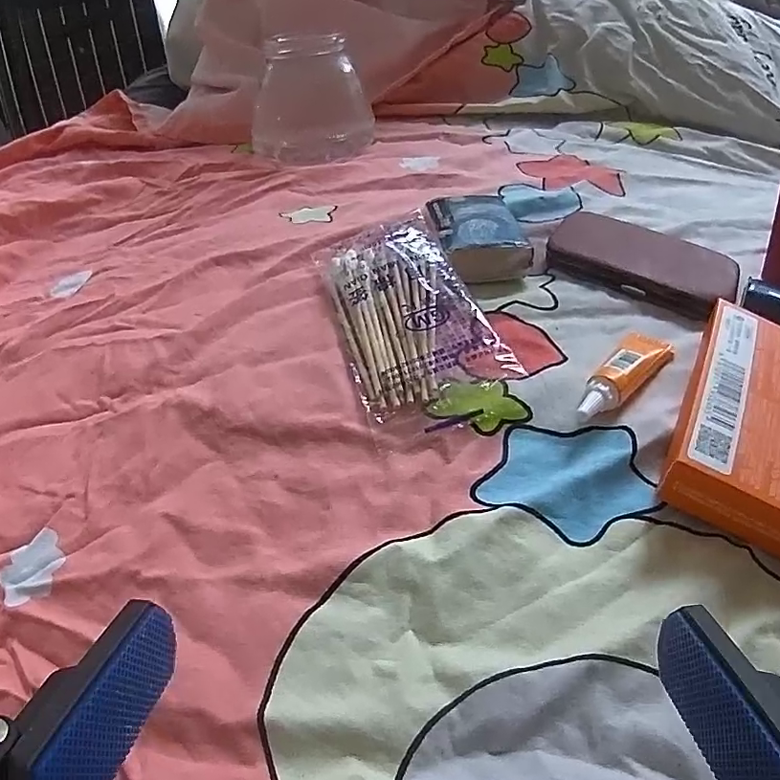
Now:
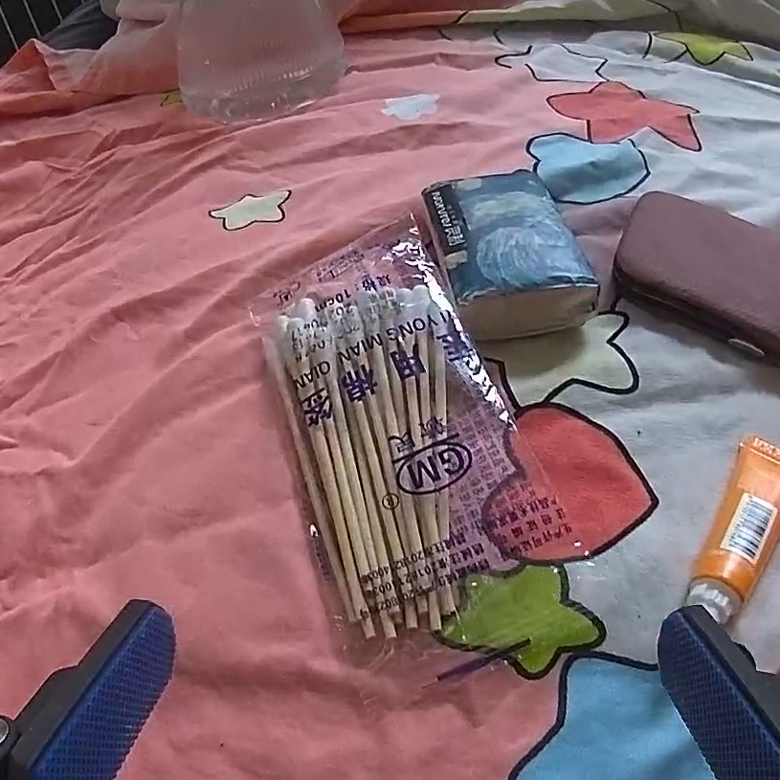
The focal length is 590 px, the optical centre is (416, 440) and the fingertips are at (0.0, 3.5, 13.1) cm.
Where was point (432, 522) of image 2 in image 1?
[424, 343]
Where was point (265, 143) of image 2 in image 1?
[318, 177]
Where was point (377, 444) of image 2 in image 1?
[392, 310]
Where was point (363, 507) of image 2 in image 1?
[382, 338]
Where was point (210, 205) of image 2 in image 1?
[279, 210]
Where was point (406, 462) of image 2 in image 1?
[410, 316]
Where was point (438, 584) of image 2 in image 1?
[427, 374]
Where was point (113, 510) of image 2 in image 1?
[212, 355]
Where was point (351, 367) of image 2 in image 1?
[379, 276]
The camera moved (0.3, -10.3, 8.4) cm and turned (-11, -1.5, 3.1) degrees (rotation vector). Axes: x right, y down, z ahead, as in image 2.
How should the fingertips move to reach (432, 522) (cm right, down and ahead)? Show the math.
Match in image 1: (424, 343)
Lens distortion: small
Corrected for the turn = (424, 343) rotated by (11, 1.5, -3.1) degrees = (432, 221)
Disparity in y = 221 - 522 = -301 px
Pixels from centre = 221 - 440 = -219 px
Depth = (focal length * move down - pixels from centre * move ahead) / disparity = (590 * (-10.3) - (-219) * 8.4) / (-301) = (-6077 - (-1839.6)) / (-301) = -4237.4 / (-301) = 14.1 cm
Right of the camera = (x - centre x) * depth / focal length = (432 - 416) * 14.1 / 590 = 0.4 cm
Down from the camera = (y - centre y) * depth / focal length = (522 - 440) * 14.1 / 590 = 2.0 cm
From the fingertips = (right, down, depth) - fingertips = (0.4, 2.0, 14.1) - (0.0, 3.5, 13.1) = (0.4, -1.5, 1.0) cm
Between the fingers? maybe
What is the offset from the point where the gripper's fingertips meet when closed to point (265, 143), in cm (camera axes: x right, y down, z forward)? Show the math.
Match in image 1: (318, 177)
Lens distortion: large, but it has little effect on this depth
Corrected for the turn = (318, 177) rotated by (11, 1.5, -3.1) degrees = (305, 34)
Disparity in y = 34 - 143 = -109 px
Pixels from centre = 34 - 440 = -406 px
Depth = (focal length * move down - pixels from centre * move ahead) / disparity = (590 * (-10.3) - (-406) * 8.4) / (-109) = (-6077 - (-3410.4)) / (-109) = -2666.6 / (-109) = 24.5 cm
Right of the camera ~ -7.1 cm
Down from the camera ~ -14.0 cm
From the fingertips = (right, down, depth) - fingertips = (-7.1, -14.0, 24.5) - (0.0, 3.5, 13.1) = (-7.1, -17.5, 11.4) cm
Between the fingers? no
